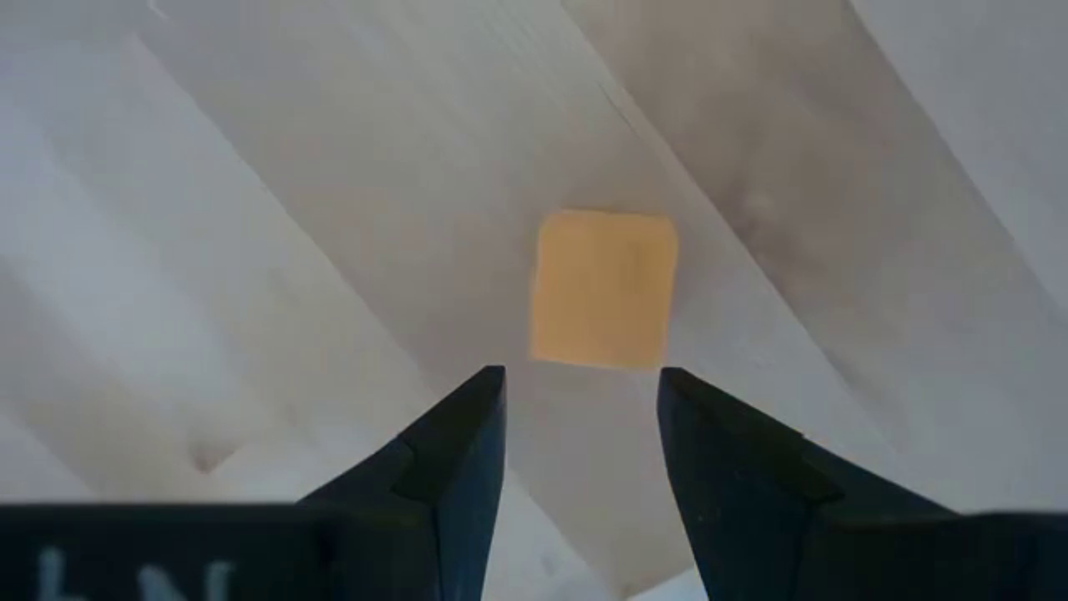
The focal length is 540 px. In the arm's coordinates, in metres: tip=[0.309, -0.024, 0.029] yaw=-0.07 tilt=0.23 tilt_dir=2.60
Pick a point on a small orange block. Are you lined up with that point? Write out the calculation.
Small orange block: at (604, 287)
Going straight down, the gripper lands at: (590, 362)
Gap right in the image ≈ 0.003 m
Gap up in the image ≈ 0.018 m
Image right, in the arm's axes = (cos(yaw), sin(yaw)) = (cos(-0.07), sin(-0.07)) = (0.998, -0.070)
Image up, in the arm's axes = (-sin(yaw), cos(yaw)) = (0.070, 0.998)
Move = gap right × image right + gap up × image up = 0.003 × (0.998, -0.070) + 0.018 × (0.070, 0.998) = (0.004, 0.018) m
Goal = tip + move = (0.309, -0.024) + (0.004, 0.018) = (0.313, -0.006) m
Distance to move = √(0.004² + 0.018²) = 0.018 m
Lined up (within 0.02 m)? 0.018 < 0.02, so yes
